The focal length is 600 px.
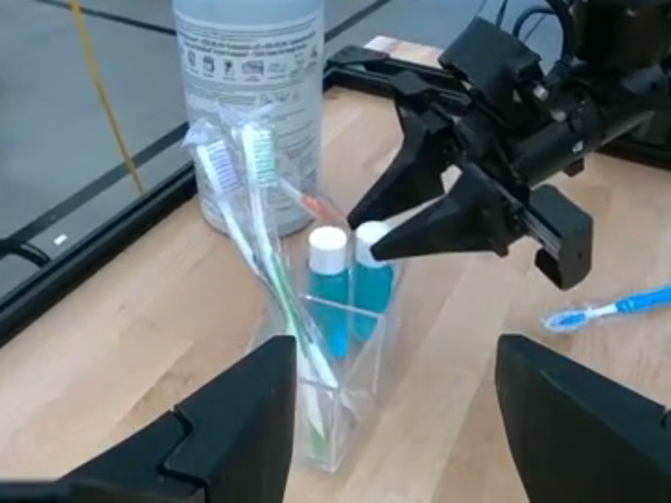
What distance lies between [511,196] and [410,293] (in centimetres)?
15.4

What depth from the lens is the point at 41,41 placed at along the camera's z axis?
2.99m

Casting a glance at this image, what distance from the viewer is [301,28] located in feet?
1.32

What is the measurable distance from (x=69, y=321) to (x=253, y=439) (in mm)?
398

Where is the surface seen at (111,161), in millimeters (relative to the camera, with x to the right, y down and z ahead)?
(-819, -330, 2180)

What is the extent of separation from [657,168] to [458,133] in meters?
0.35

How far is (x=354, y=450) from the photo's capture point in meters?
0.35

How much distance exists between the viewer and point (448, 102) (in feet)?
1.25

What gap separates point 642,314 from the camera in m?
0.45

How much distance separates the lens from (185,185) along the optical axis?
1.765 ft

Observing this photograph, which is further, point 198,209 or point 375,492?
point 198,209

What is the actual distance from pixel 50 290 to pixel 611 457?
437 millimetres

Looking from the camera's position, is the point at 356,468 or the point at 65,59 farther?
the point at 65,59

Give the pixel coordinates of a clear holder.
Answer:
(334, 409)

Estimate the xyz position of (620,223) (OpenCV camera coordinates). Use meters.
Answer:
(0.255, -0.025, 0.533)

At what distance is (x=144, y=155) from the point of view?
7.187 ft

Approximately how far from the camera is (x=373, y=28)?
124.66 inches

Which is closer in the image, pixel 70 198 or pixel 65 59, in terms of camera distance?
pixel 70 198
